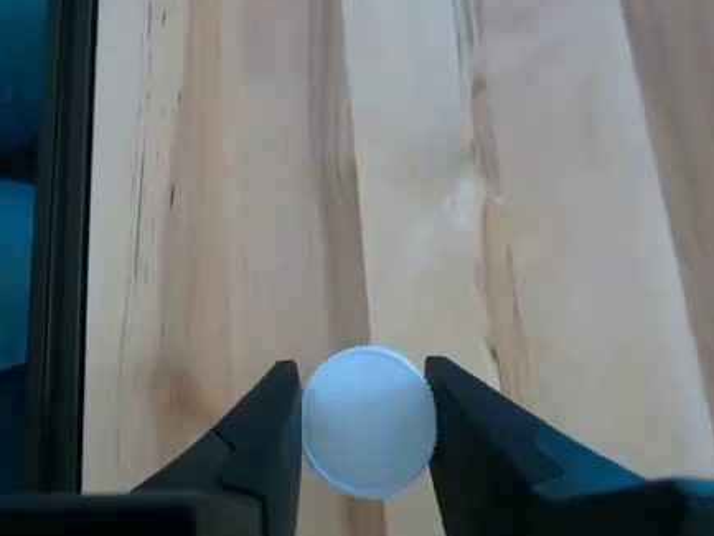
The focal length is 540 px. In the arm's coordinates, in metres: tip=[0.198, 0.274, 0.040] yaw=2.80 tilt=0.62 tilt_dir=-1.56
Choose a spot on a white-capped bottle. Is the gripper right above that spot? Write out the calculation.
White-capped bottle: at (370, 421)
Going straight down, the gripper lands at: (364, 382)
Error right in the picture ≈ 0.004 m
Error up in the picture ≈ -0.007 m
Picture right, in the arm's axes = (cos(yaw), sin(yaw)) = (cos(2.80), sin(2.80)) = (-0.942, 0.335)
Picture up, in the arm's axes = (-sin(yaw), cos(yaw)) = (-0.335, -0.942)
Move = error right * picture right + error up * picture up = 0.004 * (-0.942, 0.335) + (-0.007) * (-0.335, -0.942) = (-0.001, 0.008) m
New position = tip + move = (0.198, 0.274) + (-0.001, 0.008) = (0.197, 0.282) m
Distance to move = sqrt((-0.001)^2 + 0.008^2) = 0.008 m
Lined up (within 0.02 m)? 0.008 < 0.02, so yes
